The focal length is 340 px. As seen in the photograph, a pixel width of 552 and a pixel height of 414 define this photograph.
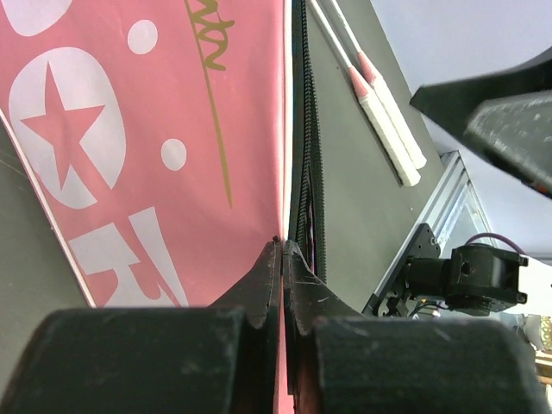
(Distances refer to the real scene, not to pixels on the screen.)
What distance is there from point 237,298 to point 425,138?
61.9cm

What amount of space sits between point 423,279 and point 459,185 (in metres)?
0.292

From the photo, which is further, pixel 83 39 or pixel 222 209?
pixel 83 39

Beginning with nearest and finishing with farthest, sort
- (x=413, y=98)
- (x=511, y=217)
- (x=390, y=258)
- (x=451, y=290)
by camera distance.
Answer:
(x=413, y=98) < (x=451, y=290) < (x=390, y=258) < (x=511, y=217)

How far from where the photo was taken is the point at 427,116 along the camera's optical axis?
21.3 cm

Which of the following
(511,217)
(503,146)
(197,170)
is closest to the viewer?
(503,146)

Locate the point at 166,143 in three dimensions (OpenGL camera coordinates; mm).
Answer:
(-62, 35, -182)

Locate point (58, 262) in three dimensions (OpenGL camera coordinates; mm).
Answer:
(-167, -41, -250)

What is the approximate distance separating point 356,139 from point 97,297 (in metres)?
0.383

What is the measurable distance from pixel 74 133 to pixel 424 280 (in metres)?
0.460

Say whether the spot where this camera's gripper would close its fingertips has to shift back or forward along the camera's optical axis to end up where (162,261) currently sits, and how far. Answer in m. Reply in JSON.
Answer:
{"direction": "forward", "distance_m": 0.057}

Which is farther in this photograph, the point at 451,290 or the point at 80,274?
the point at 451,290

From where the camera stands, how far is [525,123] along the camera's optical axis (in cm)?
14.4

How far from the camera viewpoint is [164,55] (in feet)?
0.555

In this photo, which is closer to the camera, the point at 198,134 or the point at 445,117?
the point at 198,134

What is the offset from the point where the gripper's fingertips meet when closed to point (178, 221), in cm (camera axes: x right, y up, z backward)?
(-5.9, 1.1, -4.1)

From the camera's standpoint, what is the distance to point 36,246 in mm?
242

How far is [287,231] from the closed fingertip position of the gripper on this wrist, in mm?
10

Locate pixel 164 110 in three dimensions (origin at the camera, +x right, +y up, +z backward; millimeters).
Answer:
(-61, 51, -177)

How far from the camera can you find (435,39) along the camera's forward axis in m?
0.572

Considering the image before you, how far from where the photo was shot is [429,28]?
22.39 inches

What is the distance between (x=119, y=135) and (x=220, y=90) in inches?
3.15

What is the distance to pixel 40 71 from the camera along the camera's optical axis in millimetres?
213

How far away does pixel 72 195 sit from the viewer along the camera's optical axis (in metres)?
0.229

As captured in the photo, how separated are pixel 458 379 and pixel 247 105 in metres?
0.139

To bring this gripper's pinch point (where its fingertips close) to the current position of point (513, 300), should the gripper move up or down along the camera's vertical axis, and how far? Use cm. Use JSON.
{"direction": "down", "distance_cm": 9.0}

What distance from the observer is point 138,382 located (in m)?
0.030
